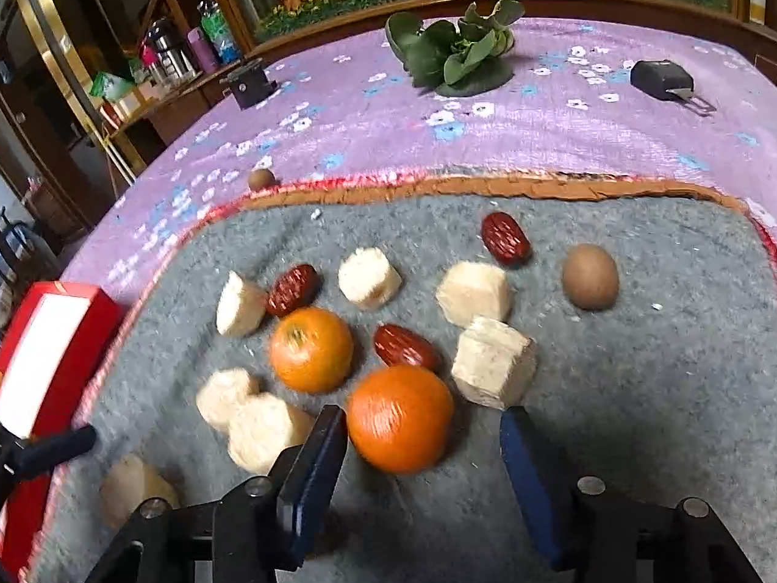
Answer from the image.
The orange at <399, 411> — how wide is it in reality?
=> ~3.2 centimeters
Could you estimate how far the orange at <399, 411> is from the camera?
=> ~10.5 centimeters
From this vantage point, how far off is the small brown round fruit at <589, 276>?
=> ~12.9 centimeters
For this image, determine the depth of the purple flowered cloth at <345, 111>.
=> ~32.5 centimeters
